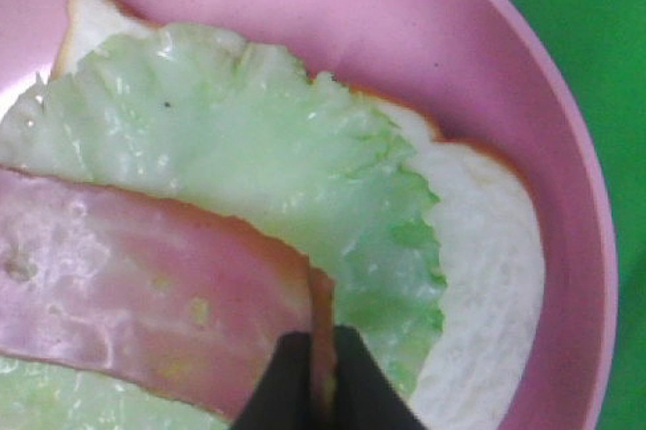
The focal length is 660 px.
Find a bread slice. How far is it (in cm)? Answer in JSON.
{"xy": [479, 258], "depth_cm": 16.5}
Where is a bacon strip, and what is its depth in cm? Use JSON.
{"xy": [109, 286], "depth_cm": 13.8}
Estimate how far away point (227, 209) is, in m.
0.154
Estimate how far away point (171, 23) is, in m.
0.151
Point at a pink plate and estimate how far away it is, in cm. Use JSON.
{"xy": [572, 246], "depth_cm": 17.0}
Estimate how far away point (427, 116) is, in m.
0.163
